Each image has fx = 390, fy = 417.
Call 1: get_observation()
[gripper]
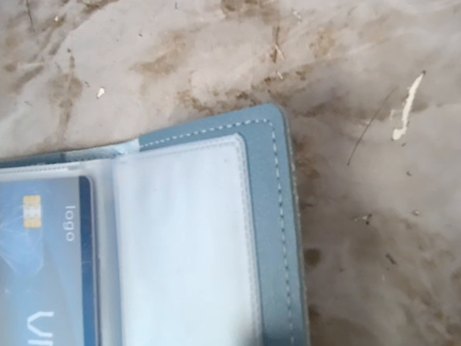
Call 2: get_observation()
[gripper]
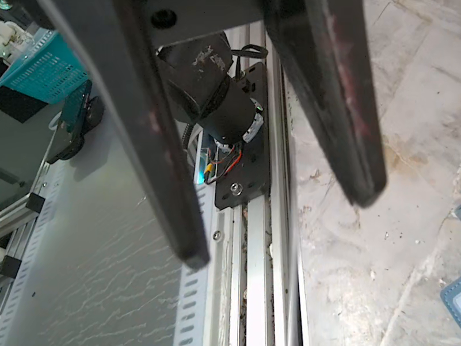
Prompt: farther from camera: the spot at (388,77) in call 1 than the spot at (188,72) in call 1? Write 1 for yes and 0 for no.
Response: 0

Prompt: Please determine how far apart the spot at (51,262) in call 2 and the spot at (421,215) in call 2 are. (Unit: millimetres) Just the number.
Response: 538

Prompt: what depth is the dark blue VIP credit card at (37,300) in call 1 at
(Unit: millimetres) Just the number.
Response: 151

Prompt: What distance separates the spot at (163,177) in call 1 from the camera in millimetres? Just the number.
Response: 120

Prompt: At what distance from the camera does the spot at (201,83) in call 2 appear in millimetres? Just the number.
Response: 387

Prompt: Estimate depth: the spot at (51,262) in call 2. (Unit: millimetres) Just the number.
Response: 625

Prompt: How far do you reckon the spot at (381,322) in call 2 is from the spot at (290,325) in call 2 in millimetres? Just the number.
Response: 72

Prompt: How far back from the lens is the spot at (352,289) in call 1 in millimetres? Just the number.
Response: 110

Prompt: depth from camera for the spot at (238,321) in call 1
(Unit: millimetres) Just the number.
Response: 102

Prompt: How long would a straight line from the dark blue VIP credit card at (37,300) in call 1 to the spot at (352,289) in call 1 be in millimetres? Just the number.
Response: 111

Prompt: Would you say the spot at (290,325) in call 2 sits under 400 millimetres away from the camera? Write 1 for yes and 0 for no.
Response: 1

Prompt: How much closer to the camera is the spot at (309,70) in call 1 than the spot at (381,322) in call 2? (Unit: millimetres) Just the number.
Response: 151

